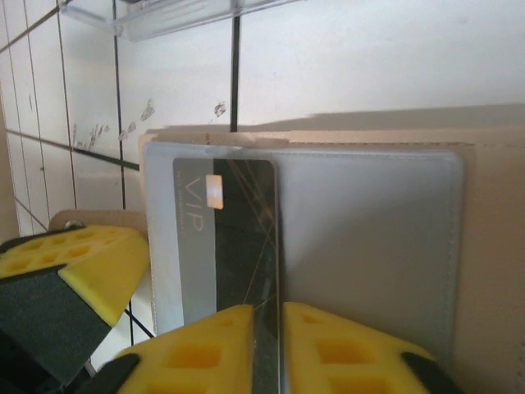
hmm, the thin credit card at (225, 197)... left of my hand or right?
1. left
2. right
1
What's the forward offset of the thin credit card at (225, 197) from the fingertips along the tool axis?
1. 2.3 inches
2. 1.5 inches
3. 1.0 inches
3
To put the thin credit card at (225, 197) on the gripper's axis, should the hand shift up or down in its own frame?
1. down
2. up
2
